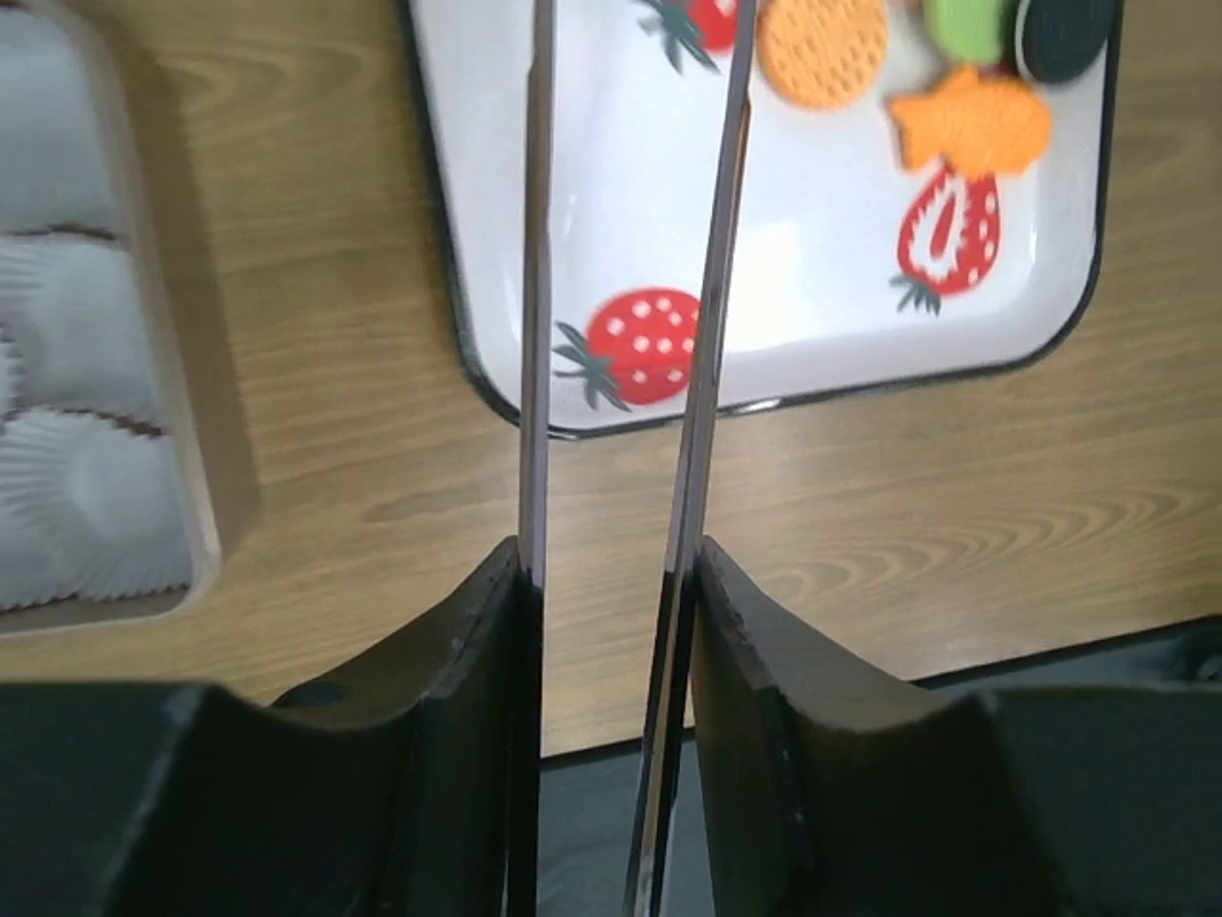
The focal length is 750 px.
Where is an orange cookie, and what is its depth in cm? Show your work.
Position in the image: (821, 46)
Edges: (760, 54), (884, 54)
Size in the image = 884 - 760 = 124 px
Actual size ≈ 4.7 cm
Distance = focal length * actual size / size in the image = 750 * 4.7 / 124 = 28.4 cm
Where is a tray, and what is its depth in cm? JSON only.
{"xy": [825, 325], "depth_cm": 31.1}
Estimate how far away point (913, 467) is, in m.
0.343
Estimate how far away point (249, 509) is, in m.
0.283
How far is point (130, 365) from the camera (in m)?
0.268
